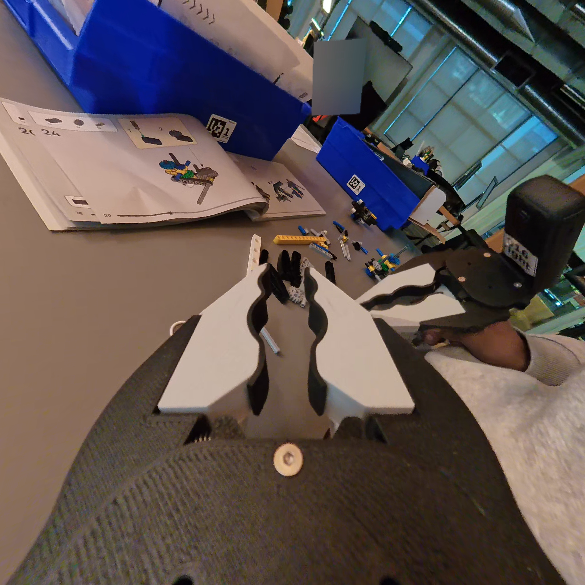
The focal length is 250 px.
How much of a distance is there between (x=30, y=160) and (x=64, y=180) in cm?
2.2

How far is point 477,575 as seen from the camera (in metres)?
0.037

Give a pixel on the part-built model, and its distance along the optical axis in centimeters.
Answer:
[381, 264], 38.8 centimeters

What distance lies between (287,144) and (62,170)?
49.4 cm

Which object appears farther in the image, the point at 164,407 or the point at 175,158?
the point at 175,158

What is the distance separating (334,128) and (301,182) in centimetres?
23.5

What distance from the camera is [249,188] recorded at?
10.28 inches

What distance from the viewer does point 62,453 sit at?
9.8cm

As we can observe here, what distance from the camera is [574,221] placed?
6.40 inches

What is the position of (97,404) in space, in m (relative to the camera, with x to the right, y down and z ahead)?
(-0.089, 0.051, 0.112)

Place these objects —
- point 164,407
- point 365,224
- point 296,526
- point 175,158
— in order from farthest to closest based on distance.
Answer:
point 365,224, point 175,158, point 164,407, point 296,526

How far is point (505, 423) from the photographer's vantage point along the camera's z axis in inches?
7.54

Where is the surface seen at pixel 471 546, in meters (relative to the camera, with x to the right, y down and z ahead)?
(0.029, 0.041, 0.040)

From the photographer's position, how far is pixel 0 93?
0.181 meters

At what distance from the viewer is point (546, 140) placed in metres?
4.872

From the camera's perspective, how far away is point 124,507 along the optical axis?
1.72 inches

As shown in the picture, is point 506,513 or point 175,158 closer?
point 506,513
